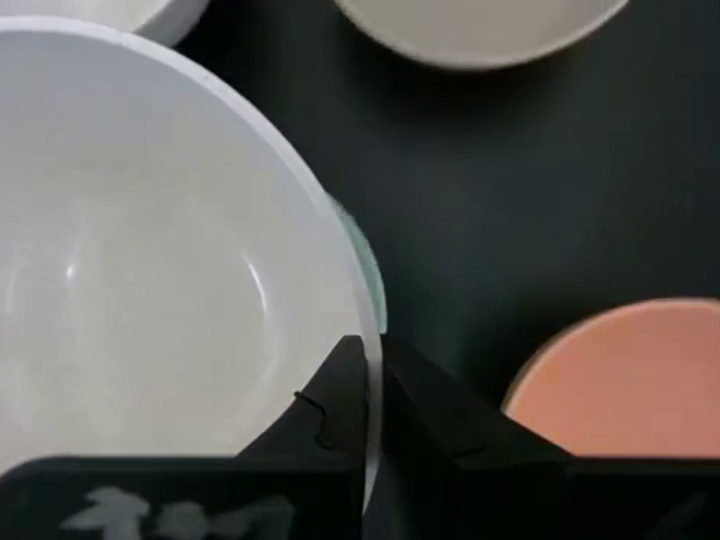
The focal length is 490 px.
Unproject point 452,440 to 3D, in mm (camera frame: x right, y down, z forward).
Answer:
(12, 22, 62)

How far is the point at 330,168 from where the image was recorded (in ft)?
0.99

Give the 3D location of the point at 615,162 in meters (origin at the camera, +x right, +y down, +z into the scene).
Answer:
(0.147, -0.062, 0.290)

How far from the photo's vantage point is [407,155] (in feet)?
0.98

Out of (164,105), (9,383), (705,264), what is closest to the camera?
(164,105)

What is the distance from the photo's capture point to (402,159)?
29.8 cm

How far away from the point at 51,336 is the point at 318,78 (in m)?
0.22

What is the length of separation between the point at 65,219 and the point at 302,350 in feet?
0.28

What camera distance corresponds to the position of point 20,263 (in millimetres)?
145

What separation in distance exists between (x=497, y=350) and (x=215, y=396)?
18.9cm

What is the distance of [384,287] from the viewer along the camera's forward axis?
0.30 m

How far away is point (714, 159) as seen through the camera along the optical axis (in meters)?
0.29

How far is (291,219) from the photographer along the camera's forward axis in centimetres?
12.3

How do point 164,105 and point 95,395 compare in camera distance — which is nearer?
point 164,105

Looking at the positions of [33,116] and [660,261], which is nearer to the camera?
[33,116]

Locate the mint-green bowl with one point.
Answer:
(368, 270)

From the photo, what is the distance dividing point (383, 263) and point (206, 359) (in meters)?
0.16

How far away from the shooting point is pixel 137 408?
155 millimetres
